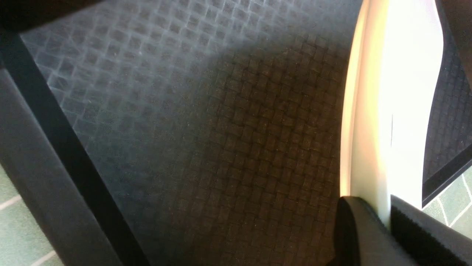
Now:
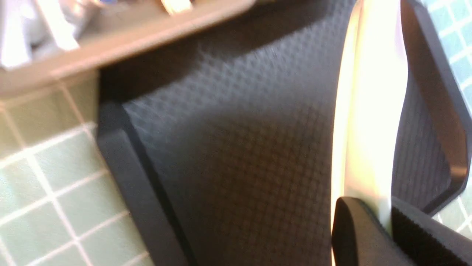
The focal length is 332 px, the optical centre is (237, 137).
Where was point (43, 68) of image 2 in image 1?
out of view
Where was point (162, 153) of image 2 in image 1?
[79, 105]
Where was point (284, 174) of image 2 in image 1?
[266, 131]
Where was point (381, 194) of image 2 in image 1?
moved
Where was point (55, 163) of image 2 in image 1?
out of view
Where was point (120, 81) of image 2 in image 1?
out of view
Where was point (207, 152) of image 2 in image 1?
[151, 103]
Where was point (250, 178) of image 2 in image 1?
[217, 138]
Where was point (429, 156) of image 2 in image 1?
[454, 102]
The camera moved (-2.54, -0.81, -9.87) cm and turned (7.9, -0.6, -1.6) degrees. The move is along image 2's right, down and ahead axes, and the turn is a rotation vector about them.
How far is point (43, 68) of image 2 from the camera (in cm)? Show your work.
In image 1: out of view, so can't triangulate
Depth by eye ≈ 19.5 cm
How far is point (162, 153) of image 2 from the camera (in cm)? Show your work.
In image 1: (79, 105)
Lens distortion: small
Corrected for the turn = (79, 105) rotated by (-7.9, 0.6, 1.6) degrees = (84, 147)
Disparity in x = 84 − 162 = -78 px
Pixels from centre = 84 − 237 = -153 px
Depth = (focal length × move right − pixels from centre × move ahead) / disparity = (332 × (-2.54) − (-153) × (-9.87)) / (-78) = (-843.28 − 1510.11) / (-78) = -2353.39 / (-78) = 30.2 cm
